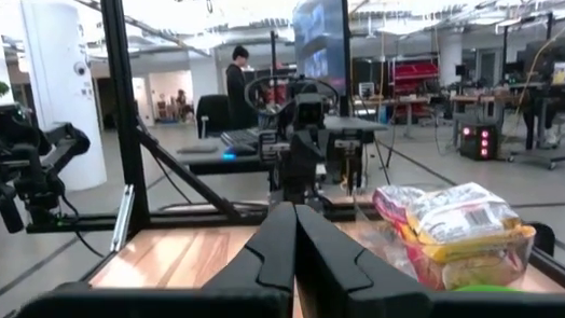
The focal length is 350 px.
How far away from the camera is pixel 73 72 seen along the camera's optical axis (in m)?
3.809

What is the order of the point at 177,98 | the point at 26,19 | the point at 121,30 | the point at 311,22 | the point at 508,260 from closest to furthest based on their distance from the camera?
1. the point at 508,260
2. the point at 121,30
3. the point at 311,22
4. the point at 26,19
5. the point at 177,98

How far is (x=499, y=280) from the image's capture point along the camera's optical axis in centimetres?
44.4

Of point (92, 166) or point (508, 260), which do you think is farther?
point (92, 166)

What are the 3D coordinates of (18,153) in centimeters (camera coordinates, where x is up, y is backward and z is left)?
(1.1, -64.9, 51.3)

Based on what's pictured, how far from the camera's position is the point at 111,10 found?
28.62 inches

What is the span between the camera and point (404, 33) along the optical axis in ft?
18.745

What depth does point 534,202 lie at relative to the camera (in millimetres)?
3429

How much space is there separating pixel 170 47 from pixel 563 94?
213.38 inches

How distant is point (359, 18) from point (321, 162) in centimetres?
560.6

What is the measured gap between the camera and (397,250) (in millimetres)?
530

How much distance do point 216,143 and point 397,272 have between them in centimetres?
158.9

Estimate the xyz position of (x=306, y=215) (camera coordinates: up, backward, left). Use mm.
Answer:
(-15, -95, -6)

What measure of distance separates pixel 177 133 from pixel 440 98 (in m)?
4.045

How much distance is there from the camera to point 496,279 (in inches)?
17.43

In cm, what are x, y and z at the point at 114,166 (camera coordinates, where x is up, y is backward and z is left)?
(-10.6, -477.5, 235.2)

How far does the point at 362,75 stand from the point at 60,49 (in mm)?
4087

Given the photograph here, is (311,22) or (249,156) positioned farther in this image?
(311,22)

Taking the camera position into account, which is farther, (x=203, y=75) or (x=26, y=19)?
(x=203, y=75)

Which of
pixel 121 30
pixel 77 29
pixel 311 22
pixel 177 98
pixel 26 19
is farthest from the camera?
pixel 177 98

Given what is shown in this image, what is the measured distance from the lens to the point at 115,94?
2.433 ft

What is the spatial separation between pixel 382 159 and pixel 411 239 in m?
4.792

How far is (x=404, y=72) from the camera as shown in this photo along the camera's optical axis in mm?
5663
